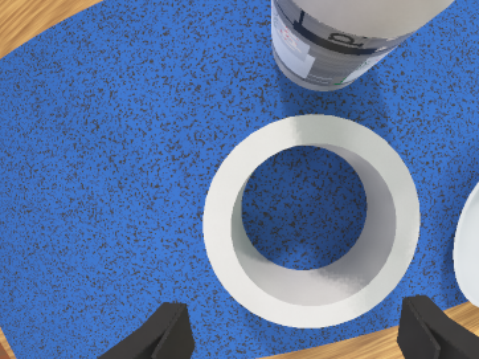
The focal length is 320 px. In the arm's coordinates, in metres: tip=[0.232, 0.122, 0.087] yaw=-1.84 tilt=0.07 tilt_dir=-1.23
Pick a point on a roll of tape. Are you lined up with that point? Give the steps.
Roll of tape: at (339, 278)
Going straight down, the gripper lands at: (286, 261)
Offset right in the picture: about 0.028 m
Offset up in the picture: about -0.003 m
Picture right, in the arm's axes = (cos(yaw), sin(yaw)) = (cos(-1.84), sin(-1.84)) = (-0.266, -0.964)
Picture up, in the arm's axes = (-sin(yaw), cos(yaw)) = (0.964, -0.266)
Move = offset right * picture right + offset up * picture up = 0.028 * (-0.266, -0.964) + (-0.003) * (0.964, -0.266) = (-0.010, -0.026) m
New position = tip + move = (0.232, 0.122) + (-0.010, -0.026) = (0.222, 0.096) m
Length of the move = sqrt((-0.010)^2 + (-0.026)^2) = 0.028 m
Lined up (within 0.02 m)? 0.028 >= 0.02, so no
